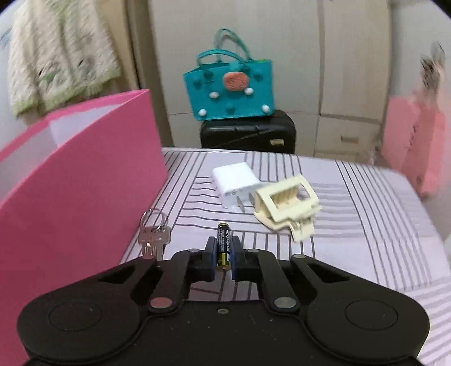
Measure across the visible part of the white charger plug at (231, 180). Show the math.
True span ~ 5.1 cm
Edges: (216, 167), (251, 199)
Span in the image = sqrt((251 - 216)**2 + (199 - 167)**2) = 47 px
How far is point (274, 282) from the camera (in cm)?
6.8
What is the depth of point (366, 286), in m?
0.057
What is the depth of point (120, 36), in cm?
75.6
